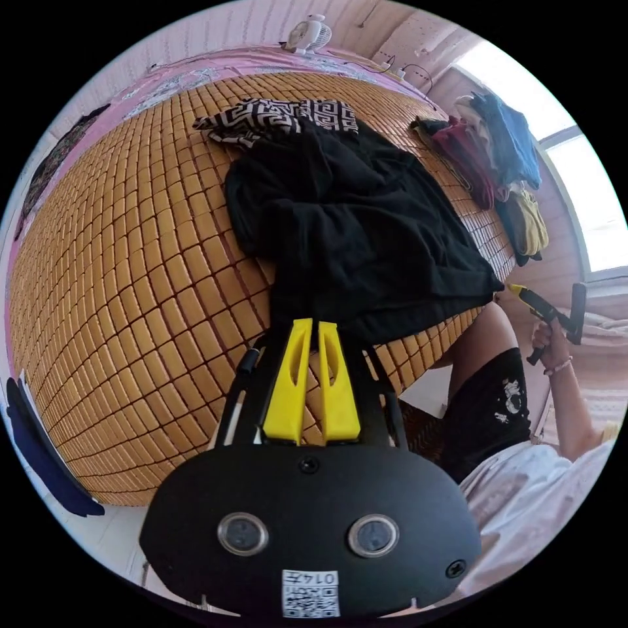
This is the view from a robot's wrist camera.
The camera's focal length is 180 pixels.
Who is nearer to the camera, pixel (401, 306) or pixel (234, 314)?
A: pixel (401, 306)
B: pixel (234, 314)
B
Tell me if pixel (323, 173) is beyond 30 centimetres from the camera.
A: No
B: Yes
A
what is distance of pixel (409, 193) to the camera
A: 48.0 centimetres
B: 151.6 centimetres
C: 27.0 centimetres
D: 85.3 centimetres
C
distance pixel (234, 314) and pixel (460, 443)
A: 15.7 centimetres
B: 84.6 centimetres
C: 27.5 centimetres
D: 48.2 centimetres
D
